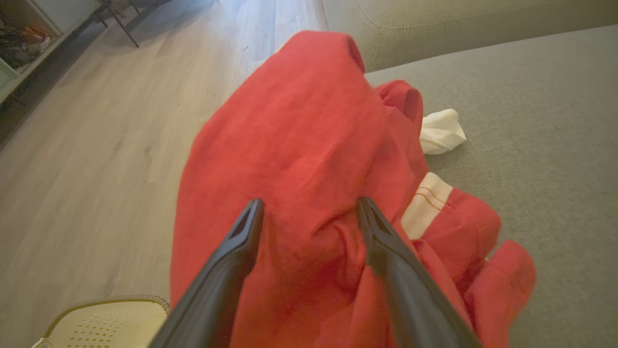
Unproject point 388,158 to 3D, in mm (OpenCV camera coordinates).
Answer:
(41, -4, 121)

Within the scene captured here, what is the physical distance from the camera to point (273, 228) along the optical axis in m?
0.10

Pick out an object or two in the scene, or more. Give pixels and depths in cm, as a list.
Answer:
- garment [300,145]: 11.1 cm
- cream perforated basket [110,319]: 48.2 cm
- wooden floor [96,145]: 95.9 cm

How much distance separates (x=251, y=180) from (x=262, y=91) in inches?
2.04

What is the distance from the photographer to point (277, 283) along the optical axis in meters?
0.10

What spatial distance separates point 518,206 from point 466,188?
1.41 inches

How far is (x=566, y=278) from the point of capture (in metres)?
0.14

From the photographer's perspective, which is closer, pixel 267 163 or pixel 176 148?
pixel 267 163

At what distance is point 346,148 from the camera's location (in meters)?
0.11

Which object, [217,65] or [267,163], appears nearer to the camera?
[267,163]

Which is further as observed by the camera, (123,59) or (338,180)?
(123,59)

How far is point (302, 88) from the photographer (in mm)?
120

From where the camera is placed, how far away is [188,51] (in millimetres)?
1233

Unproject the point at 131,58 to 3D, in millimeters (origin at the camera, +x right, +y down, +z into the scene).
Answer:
(-1019, -621, 1342)

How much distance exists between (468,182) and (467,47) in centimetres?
37.7

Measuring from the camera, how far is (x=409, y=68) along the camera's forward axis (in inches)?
11.61

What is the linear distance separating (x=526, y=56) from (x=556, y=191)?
18.1 centimetres

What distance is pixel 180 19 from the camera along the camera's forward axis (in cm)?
151.2
